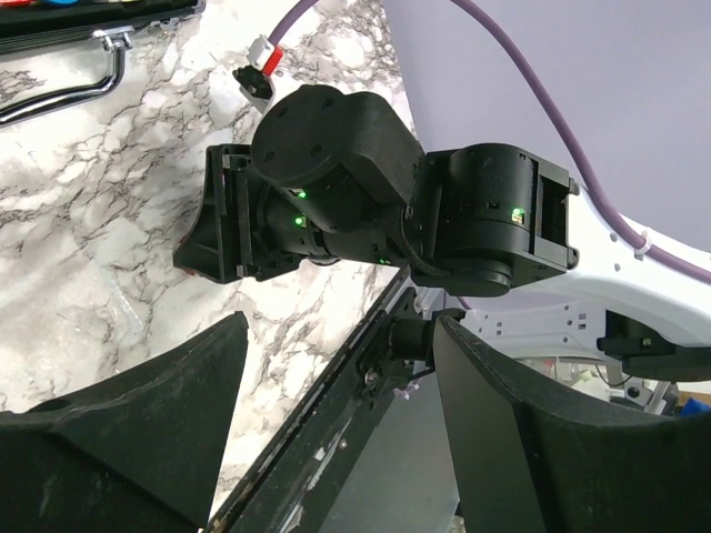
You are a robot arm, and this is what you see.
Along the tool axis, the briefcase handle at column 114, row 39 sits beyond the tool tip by 24 centimetres.
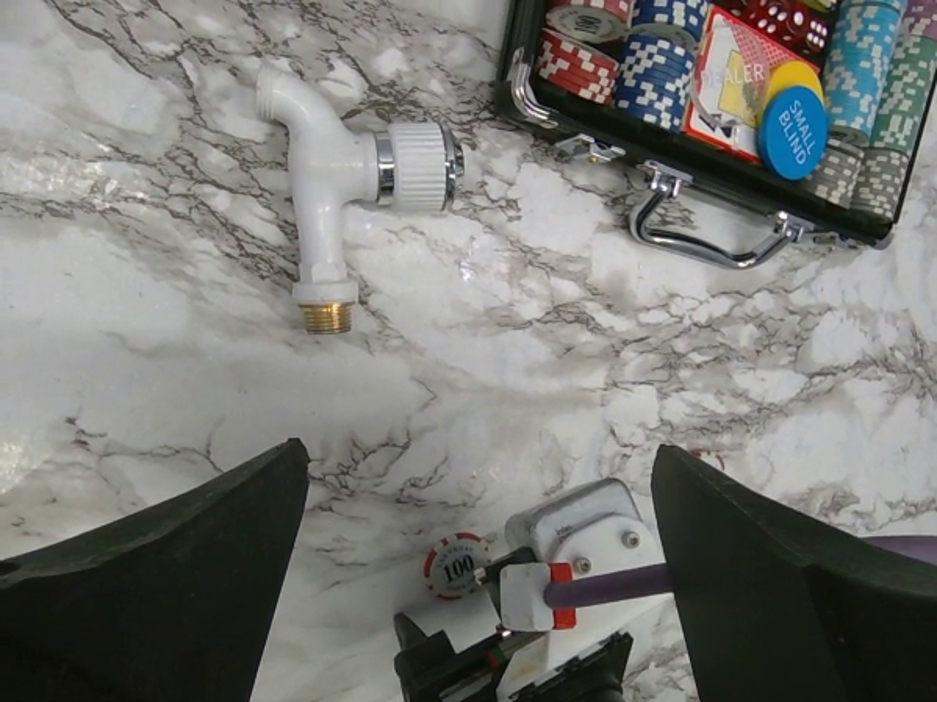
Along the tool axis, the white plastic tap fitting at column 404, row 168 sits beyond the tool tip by 15 centimetres.
